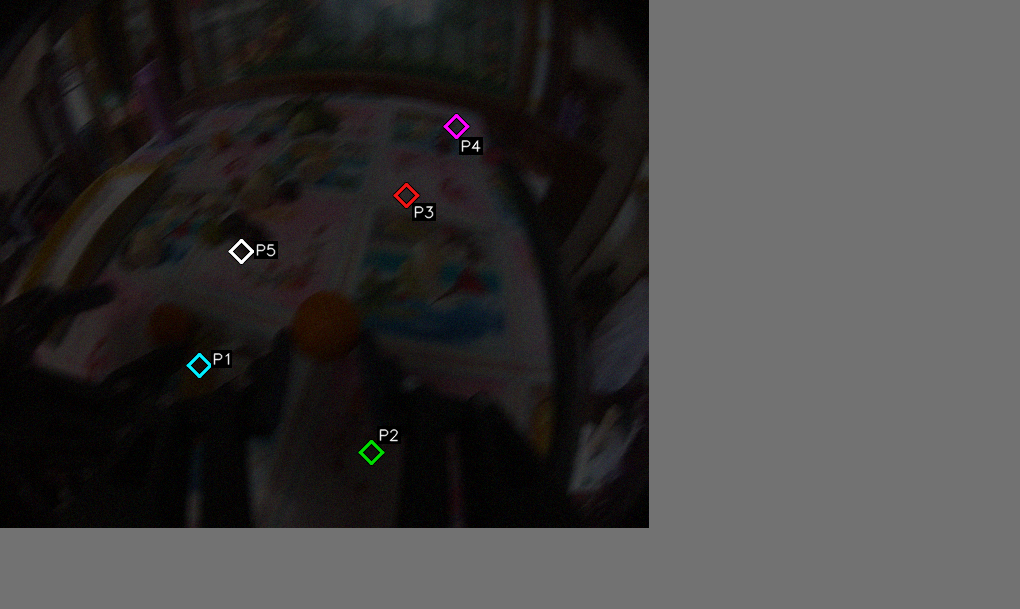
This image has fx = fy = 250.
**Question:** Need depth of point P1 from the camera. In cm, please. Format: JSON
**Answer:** {"value_cm": 15.2}

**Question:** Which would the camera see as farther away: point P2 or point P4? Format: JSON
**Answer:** {"value": "point P4"}

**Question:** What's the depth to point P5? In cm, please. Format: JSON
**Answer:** {"value_cm": 20.9}

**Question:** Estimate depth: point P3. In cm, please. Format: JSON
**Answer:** {"value_cm": 24.8}

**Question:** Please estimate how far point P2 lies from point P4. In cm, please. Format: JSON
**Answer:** {"value_cm": 48.0}

